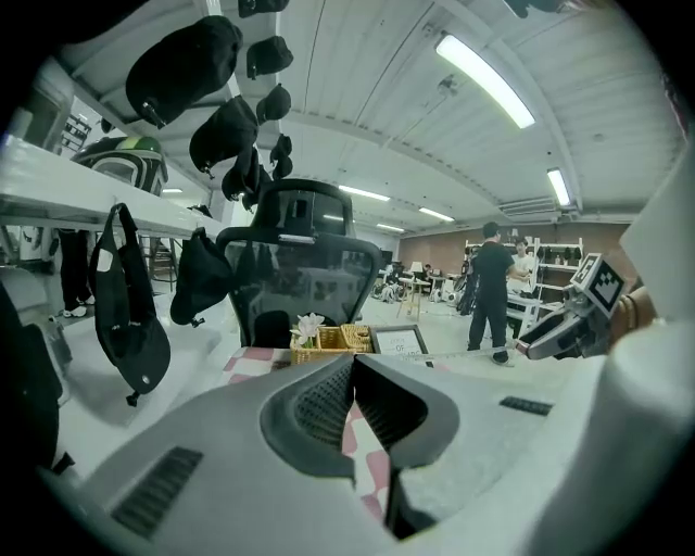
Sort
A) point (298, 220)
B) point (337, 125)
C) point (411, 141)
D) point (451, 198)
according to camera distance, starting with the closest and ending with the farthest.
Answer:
point (298, 220) → point (337, 125) → point (411, 141) → point (451, 198)

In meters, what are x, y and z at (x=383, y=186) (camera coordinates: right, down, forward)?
(0.803, -2.104, 3.570)

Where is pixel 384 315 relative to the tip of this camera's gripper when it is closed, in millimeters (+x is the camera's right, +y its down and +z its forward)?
(642, 706, 2843)

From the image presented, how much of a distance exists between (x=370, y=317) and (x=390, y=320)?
34.2 centimetres

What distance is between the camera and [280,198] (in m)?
0.406

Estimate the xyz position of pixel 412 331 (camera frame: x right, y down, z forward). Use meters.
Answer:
(0.173, 0.160, 0.427)

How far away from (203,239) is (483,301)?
232.4 centimetres

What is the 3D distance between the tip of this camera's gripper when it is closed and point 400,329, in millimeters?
351

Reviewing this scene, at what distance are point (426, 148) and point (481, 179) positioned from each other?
55.58 inches

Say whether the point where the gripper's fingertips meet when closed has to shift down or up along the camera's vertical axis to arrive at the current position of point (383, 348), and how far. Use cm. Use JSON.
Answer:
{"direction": "down", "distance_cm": 12.3}

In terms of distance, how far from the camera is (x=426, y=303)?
13.570ft

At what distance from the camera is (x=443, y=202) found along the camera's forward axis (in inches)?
147.14

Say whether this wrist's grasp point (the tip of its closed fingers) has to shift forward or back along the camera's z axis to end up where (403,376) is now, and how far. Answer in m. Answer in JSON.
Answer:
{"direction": "back", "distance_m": 0.040}

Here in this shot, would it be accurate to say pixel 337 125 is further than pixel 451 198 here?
No

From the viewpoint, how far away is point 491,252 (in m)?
1.462

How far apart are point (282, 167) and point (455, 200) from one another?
159.21 inches

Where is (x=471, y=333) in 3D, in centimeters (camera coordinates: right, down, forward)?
(151.8, 74.1, 170.2)

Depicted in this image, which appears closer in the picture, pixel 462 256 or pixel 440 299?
pixel 462 256

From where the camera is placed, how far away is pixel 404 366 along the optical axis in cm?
8.1

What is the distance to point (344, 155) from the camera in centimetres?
259.5

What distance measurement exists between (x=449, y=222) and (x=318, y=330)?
5.327 meters

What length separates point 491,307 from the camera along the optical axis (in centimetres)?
147.4

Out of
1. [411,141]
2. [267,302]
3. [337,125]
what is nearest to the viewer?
[267,302]

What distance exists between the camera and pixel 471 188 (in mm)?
2609

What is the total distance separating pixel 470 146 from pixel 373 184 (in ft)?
7.347

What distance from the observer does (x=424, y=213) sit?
443.5 cm

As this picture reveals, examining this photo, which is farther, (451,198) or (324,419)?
(451,198)
